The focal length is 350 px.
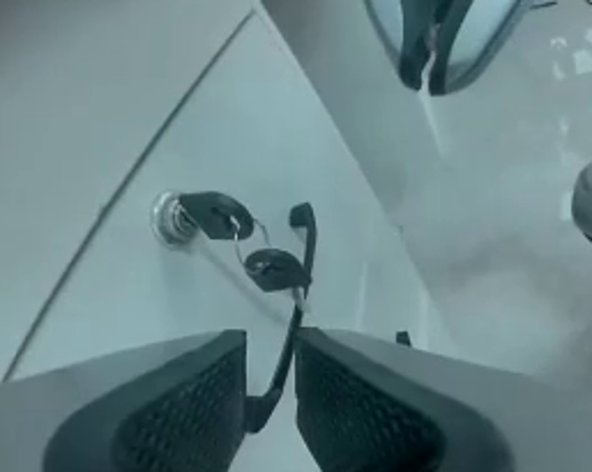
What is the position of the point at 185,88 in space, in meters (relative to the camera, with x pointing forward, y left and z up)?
(0.150, 0.053, 0.069)

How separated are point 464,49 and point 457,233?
2.359 ft

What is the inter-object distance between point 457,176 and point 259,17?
77.0 centimetres

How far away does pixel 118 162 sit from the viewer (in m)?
0.120

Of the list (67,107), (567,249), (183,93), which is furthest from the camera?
(567,249)

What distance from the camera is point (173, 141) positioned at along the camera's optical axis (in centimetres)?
14.4

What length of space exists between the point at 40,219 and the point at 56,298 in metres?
0.025

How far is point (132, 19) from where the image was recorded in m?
0.122

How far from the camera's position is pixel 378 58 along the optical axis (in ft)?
2.341

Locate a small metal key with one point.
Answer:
(206, 222)

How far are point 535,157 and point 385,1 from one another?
837 mm

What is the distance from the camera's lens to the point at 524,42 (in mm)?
962

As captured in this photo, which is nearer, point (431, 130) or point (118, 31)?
point (118, 31)

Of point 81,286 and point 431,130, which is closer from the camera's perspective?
point 81,286

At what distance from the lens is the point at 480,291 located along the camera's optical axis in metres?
0.661

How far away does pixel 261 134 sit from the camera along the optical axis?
0.200 m

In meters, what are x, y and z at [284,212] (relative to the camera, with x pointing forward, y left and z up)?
(0.216, 0.007, 0.014)

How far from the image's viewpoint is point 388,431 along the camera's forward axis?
0.252ft
